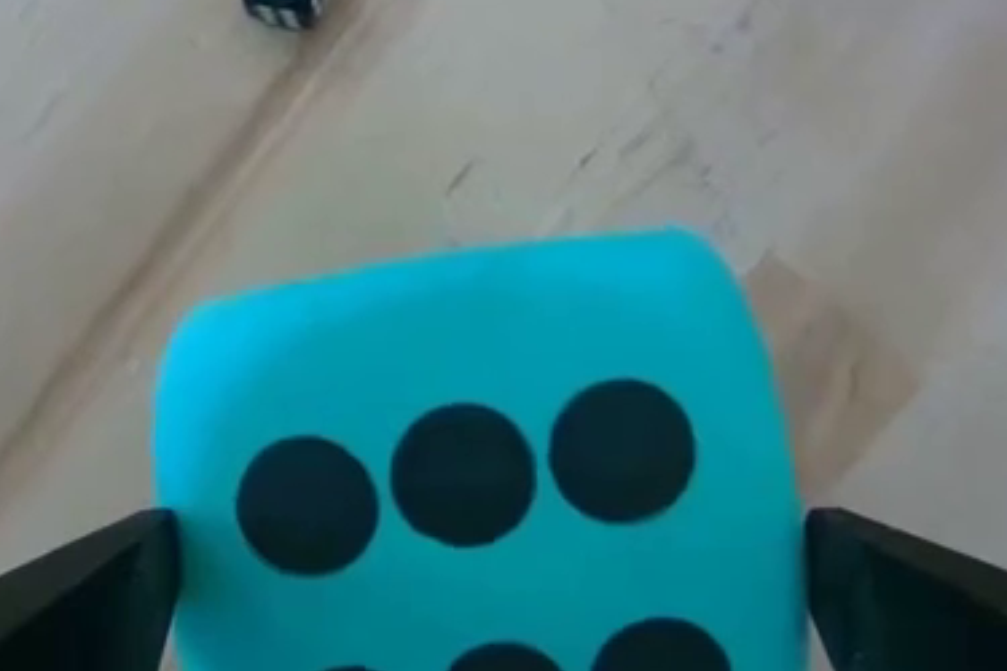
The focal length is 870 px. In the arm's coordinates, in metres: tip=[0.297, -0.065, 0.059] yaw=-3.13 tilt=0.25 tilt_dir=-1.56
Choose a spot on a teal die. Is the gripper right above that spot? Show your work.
Teal die: pixel (476, 543)
Going straight down, the gripper lands at: (496, 540)
Offset right in the picture ≈ -0.003 m
Offset up in the picture ≈ 0.001 m
Picture right, in the arm's axes = (cos(yaw), sin(yaw)) = (cos(-3.13), sin(-3.13)) = (-1.000, -0.012)
Picture up, in the arm's axes = (-sin(yaw), cos(yaw)) = (0.012, -1.000)
Move = offset right * picture right + offset up * picture up = -0.003 * (-1.000, -0.012) + 0.001 * (0.012, -1.000) = (0.003, -0.001) m
Goal = tip + move = (0.297, -0.065) + (0.003, -0.001) = (0.300, -0.066) m
Distance to move = sqrt(0.003^2 + (-0.001)^2) = 0.003 m
Lined up (within 0.02 m)? 0.003 < 0.02, so yes
